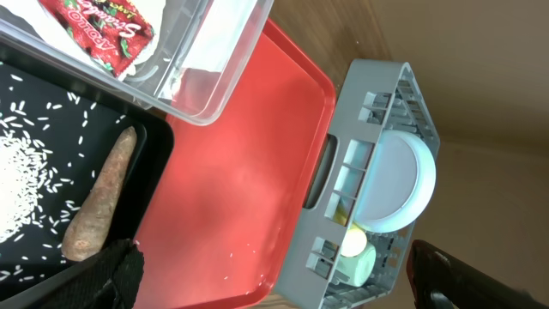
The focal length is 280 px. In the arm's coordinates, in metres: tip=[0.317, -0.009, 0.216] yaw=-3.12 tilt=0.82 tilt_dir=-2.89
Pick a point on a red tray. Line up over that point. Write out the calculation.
Red tray: at (214, 236)
Spot straight below the gripper: (89, 140)
Gap right in the image ≈ 0.129 m
Gap up in the image ≈ -0.157 m
Image right, in the arm's axes = (cos(yaw), sin(yaw)) = (cos(-3.12), sin(-3.12)) = (-1.000, -0.022)
Image up, in the arm's axes = (-sin(yaw), cos(yaw)) = (0.022, -1.000)
Move = gap right * image right + gap up * image up = 0.129 * (-1.000, -0.022) + (-0.157) * (0.022, -1.000) = (-0.132, 0.154) m
New position = tip + move = (0.317, -0.009) + (-0.132, 0.154) = (0.185, 0.145) m
Distance to move = sqrt((-0.132)^2 + 0.154^2) = 0.203 m
Lined up already (within 0.02 m)? 0.203 >= 0.02, so no
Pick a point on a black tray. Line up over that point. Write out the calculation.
Black tray: at (23, 58)
Spot straight below the gripper: (89, 140)
Gap right in the image ≈ -0.034 m
Gap up in the image ≈ 0.068 m
Image right, in the arm's axes = (cos(yaw), sin(yaw)) = (cos(-3.12), sin(-3.12)) = (-1.000, -0.022)
Image up, in the arm's axes = (-sin(yaw), cos(yaw)) = (0.022, -1.000)
Move = gap right * image right + gap up * image up = -0.034 * (-1.000, -0.022) + 0.068 * (0.022, -1.000) = (0.035, -0.067) m
New position = tip + move = (0.317, -0.009) + (0.035, -0.067) = (0.352, -0.076) m
Distance to move = sqrt(0.035^2 + (-0.067)^2) = 0.076 m
Lined up already (within 0.02 m)? 0.076 >= 0.02, so no
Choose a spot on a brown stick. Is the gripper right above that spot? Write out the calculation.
Brown stick: at (87, 232)
Spot straight below the gripper: (89, 140)
Gap right in the image ≈ -0.019 m
Gap up in the image ≈ -0.073 m
Image right, in the arm's axes = (cos(yaw), sin(yaw)) = (cos(-3.12), sin(-3.12)) = (-1.000, -0.022)
Image up, in the arm's axes = (-sin(yaw), cos(yaw)) = (0.022, -1.000)
Move = gap right * image right + gap up * image up = -0.019 * (-1.000, -0.022) + (-0.073) * (0.022, -1.000) = (0.017, 0.073) m
New position = tip + move = (0.317, -0.009) + (0.017, 0.073) = (0.334, 0.064) m
Distance to move = sqrt(0.017^2 + 0.073^2) = 0.075 m
Lined up (within 0.02 m)? 0.075 >= 0.02, so no
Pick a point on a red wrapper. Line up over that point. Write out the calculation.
Red wrapper: at (105, 25)
Spot straight below the gripper: (89, 140)
Gap right in the image ≈ 0.019 m
Gap up in the image ≈ 0.095 m
Image right, in the arm's axes = (cos(yaw), sin(yaw)) = (cos(-3.12), sin(-3.12)) = (-1.000, -0.022)
Image up, in the arm's axes = (-sin(yaw), cos(yaw)) = (0.022, -1.000)
Move = gap right * image right + gap up * image up = 0.019 * (-1.000, -0.022) + 0.095 * (0.022, -1.000) = (-0.017, -0.095) m
New position = tip + move = (0.317, -0.009) + (-0.017, -0.095) = (0.300, -0.104) m
Distance to move = sqrt((-0.017)^2 + (-0.095)^2) = 0.097 m
Lined up already (within 0.02 m)? 0.097 >= 0.02, so no
